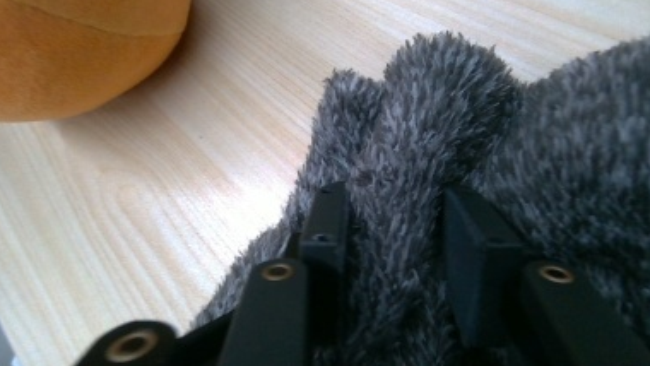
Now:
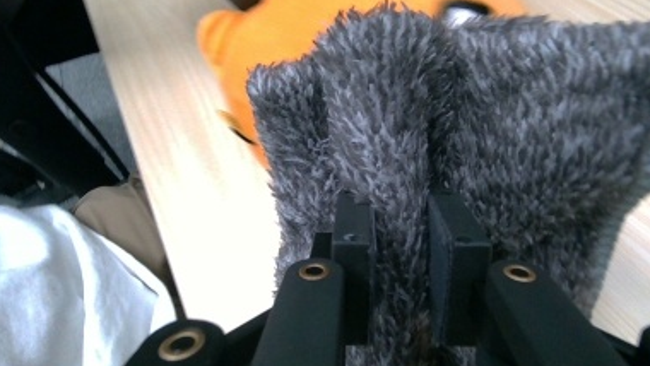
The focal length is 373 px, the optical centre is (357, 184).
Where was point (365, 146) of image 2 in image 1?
moved
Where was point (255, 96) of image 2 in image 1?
moved
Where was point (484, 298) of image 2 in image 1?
on the gripper
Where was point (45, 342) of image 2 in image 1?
out of view
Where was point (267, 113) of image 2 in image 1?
moved
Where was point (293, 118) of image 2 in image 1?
moved
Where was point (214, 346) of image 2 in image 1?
on the gripper
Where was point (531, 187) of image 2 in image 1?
moved
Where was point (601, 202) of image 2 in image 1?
moved
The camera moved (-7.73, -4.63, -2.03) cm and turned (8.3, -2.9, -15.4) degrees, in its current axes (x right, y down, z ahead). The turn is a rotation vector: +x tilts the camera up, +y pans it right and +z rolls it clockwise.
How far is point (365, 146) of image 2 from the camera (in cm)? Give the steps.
Same point in image 1: it moved, so can't triangulate
Depth by eye ≈ 8.4 cm
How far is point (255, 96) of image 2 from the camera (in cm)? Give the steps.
Same point in image 1: it moved, so can't triangulate
Depth by eye ≈ 9.1 cm
